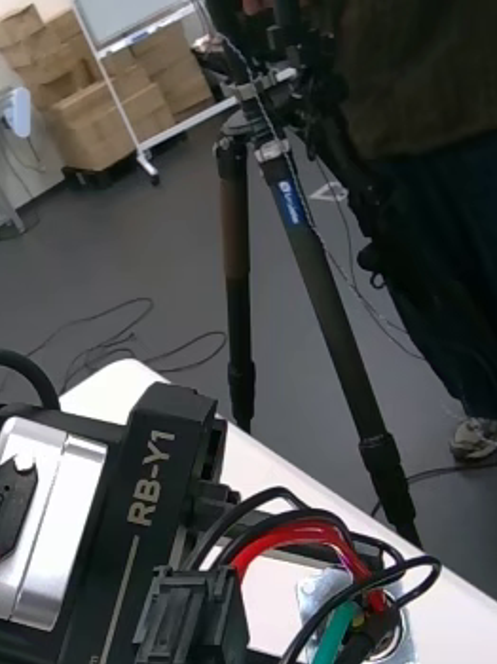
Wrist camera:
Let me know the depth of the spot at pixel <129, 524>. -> approximately 0.21 m
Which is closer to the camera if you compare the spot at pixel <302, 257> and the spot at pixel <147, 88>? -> the spot at pixel <302, 257>
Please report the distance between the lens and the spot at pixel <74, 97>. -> approximately 4.80 m
